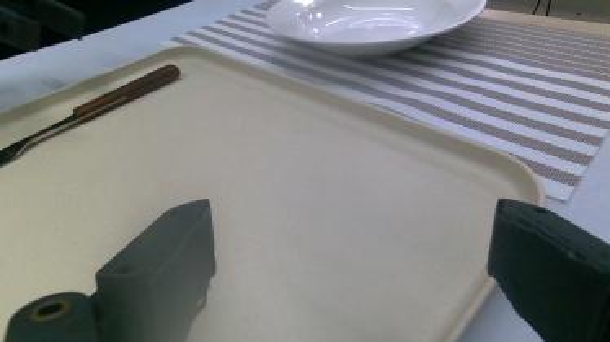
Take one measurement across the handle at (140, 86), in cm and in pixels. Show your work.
Actual span: about 9.6 cm
Edge pixels: (77, 116), (177, 69)
Apparent span = sqrt((177 - 77)^2 + (116 - 69)^2) = 110 px
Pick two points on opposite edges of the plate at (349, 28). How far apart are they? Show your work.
Actual span: about 15.9 cm
Edge pixels: (271, 28), (454, 28)
Apparent span = 454 - 271 = 183 px
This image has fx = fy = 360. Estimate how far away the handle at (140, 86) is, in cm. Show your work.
Depth = focal length * actual span / apparent span = 360 * 9.6 / 110 = 31.4 cm
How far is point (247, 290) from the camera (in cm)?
16.1
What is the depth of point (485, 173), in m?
0.199
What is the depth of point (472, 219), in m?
0.177
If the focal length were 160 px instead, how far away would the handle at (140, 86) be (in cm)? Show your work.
Depth = focal length * actual span / apparent span = 160 * 9.6 / 110 = 14.0 cm
